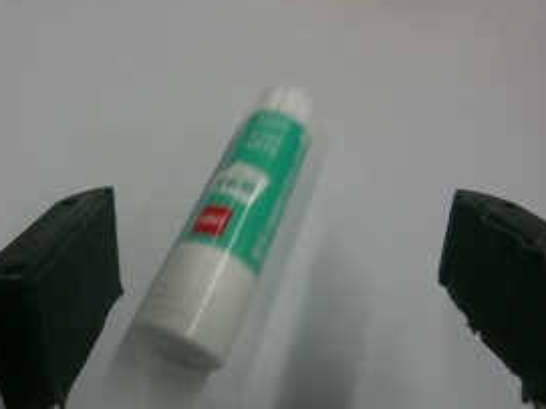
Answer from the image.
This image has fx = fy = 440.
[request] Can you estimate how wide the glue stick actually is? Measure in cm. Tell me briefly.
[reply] 2.4cm, roughly.
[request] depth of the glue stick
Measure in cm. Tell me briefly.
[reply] Roughly 10.8cm from the viewpoint.
